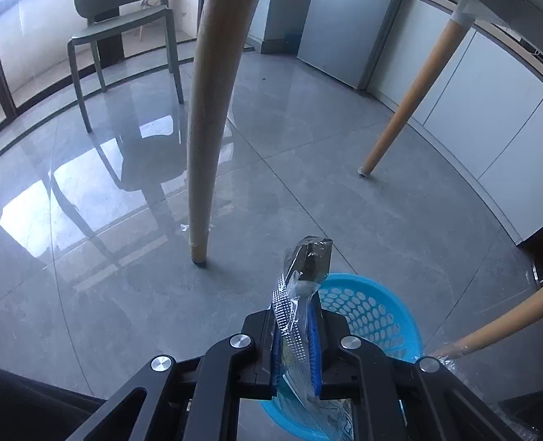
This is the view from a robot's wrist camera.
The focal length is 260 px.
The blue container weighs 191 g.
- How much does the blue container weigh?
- 191 g
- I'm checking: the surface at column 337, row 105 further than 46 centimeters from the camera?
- Yes
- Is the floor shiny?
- Yes, the floor is shiny and shows reflections.
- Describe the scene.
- A black gripper holds a crinkled, clear plastic wrapper above a round blue container with holes in its side. They are under a table with round wooden legs, on a shiny grey tiled floor. A chair stands by a glass door at the upper left, and pale cabinets line the right side.
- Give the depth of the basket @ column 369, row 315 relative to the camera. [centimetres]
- 40.8 centimeters
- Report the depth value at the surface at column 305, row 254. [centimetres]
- 11.1 centimeters
